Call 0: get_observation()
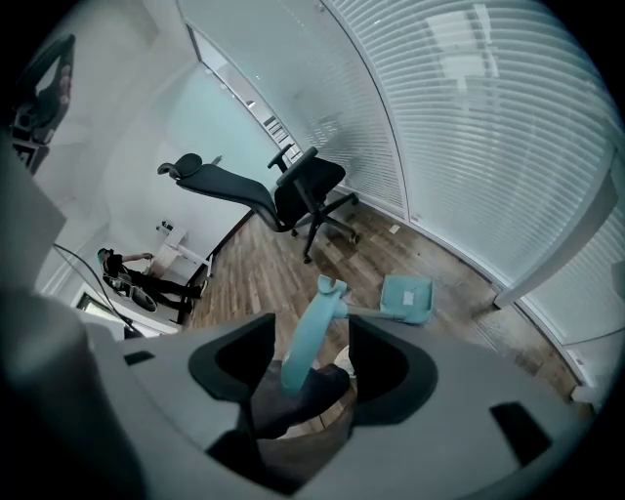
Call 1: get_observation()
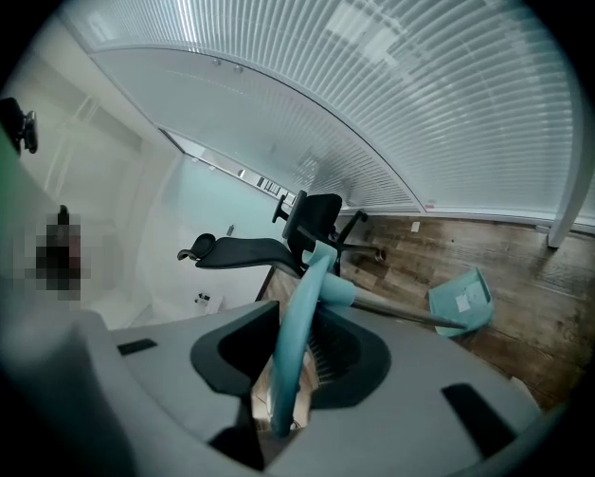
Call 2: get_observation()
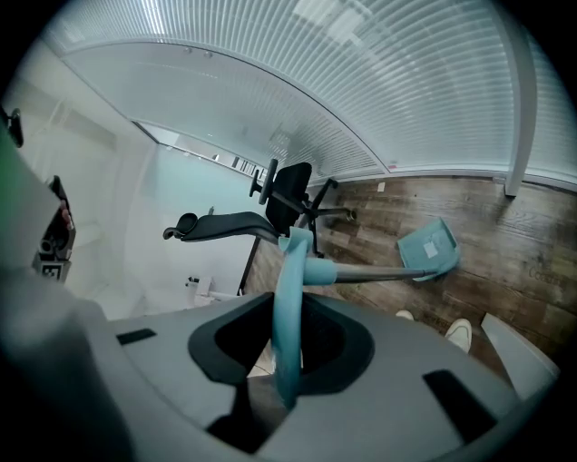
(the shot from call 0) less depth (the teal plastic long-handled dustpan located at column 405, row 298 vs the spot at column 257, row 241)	teal plastic long-handled dustpan located at column 405, row 298
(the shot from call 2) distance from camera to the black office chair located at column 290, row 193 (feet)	2.4
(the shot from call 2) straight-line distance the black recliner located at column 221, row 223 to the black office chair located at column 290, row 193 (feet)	1.6
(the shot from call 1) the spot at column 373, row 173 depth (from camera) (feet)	2.0
